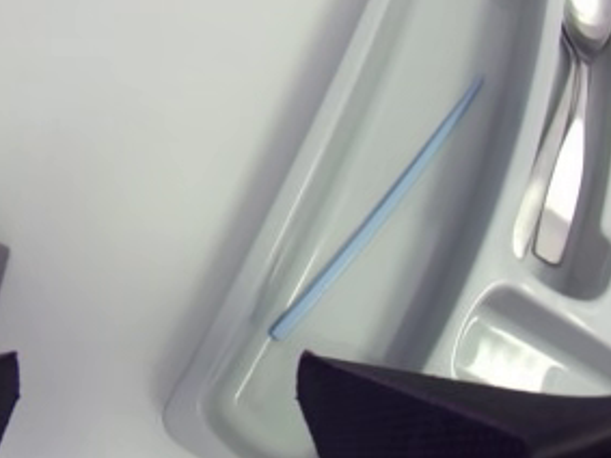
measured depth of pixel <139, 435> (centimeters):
21.2
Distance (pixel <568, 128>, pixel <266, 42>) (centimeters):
17.9
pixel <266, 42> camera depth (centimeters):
26.6
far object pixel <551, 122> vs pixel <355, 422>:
pixel <551, 122>
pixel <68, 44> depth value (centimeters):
27.1
